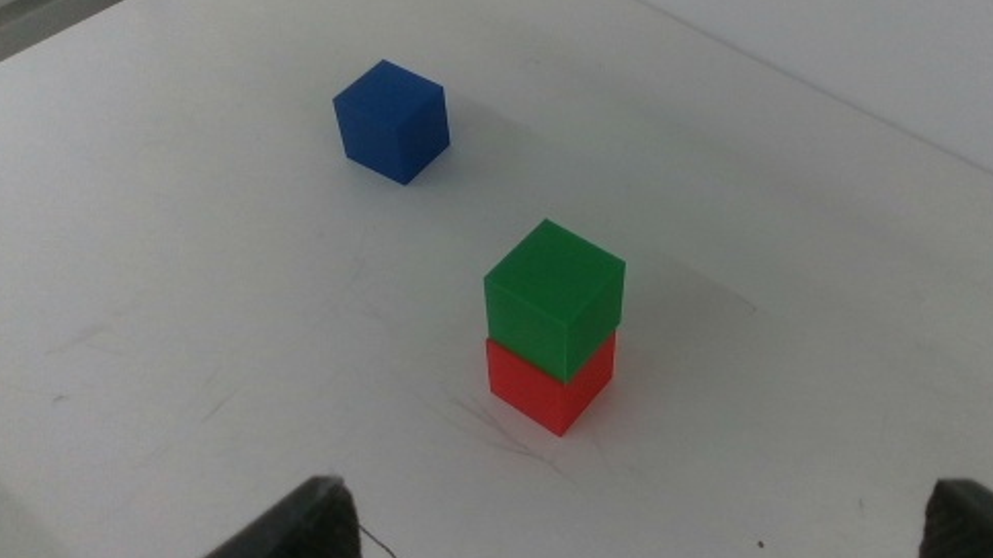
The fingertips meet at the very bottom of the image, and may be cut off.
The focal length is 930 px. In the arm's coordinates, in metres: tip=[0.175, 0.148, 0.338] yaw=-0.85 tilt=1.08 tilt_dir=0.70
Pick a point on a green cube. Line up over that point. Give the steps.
Green cube: pixel (557, 280)
Where the gripper would land: below the picture
Gap right in the picture ≈ -0.015 m
Gap up in the picture ≈ 0.245 m
Picture right, in the arm's axes = (cos(yaw), sin(yaw)) = (cos(-0.85), sin(-0.85)) = (0.660, -0.751)
Picture up, in the arm's axes = (-sin(yaw), cos(yaw)) = (0.751, 0.660)
Move = gap right × picture right + gap up × picture up = -0.015 × (0.660, -0.751) + 0.245 × (0.751, 0.660) = (0.174, 0.173) m
New position = tip + move = (0.175, 0.148) + (0.174, 0.173) = (0.349, 0.321) m
Length of the move = √(0.174² + 0.173²) = 0.245 m
Already lined up (within 0.02 m)? 0.245 ≥ 0.02, so no
